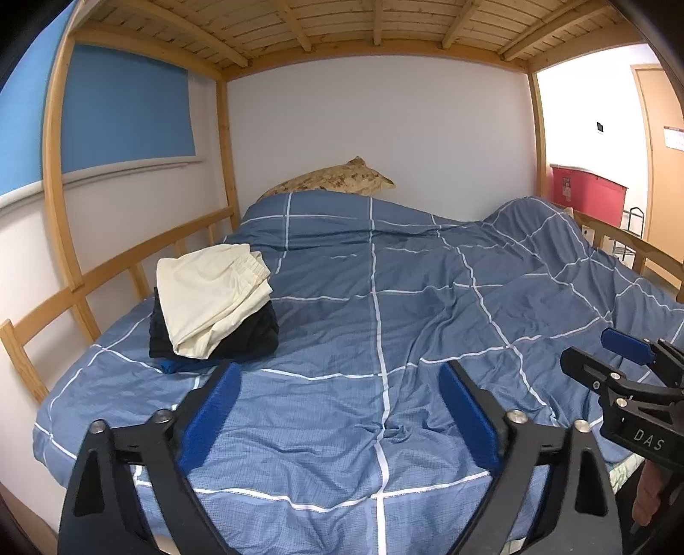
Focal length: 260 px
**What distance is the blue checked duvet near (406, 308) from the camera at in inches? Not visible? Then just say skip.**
Around 24.5 inches.

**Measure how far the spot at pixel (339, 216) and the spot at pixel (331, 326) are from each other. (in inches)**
My estimate is 22.7 inches.

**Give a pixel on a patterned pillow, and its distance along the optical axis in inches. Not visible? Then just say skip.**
(334, 182), 41.3 inches

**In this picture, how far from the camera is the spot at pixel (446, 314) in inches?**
That's 22.5 inches.

